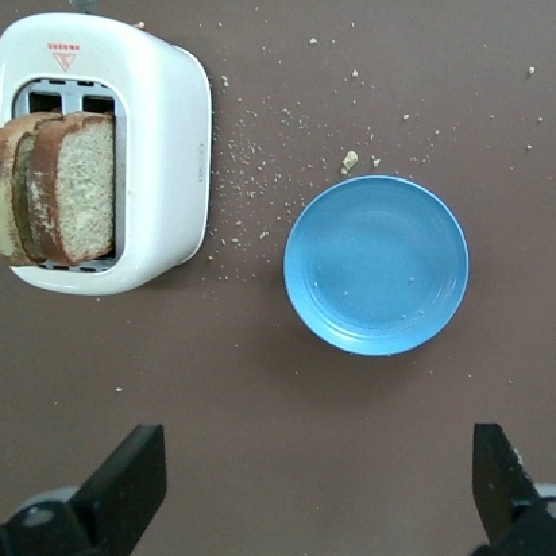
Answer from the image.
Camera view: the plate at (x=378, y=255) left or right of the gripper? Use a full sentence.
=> From the hand's current position, the plate at (x=378, y=255) is to the right.
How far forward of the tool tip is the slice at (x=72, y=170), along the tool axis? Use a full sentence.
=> Only counting the approach direction, the slice at (x=72, y=170) is forward of the fingertip plane by 19.9 centimeters.
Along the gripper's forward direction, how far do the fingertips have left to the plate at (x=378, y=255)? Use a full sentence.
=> Ignoring sideways offset, the plate at (x=378, y=255) is ahead of the fingertips along the gripper's axis by 41.6 centimeters.
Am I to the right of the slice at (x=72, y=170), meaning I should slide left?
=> yes
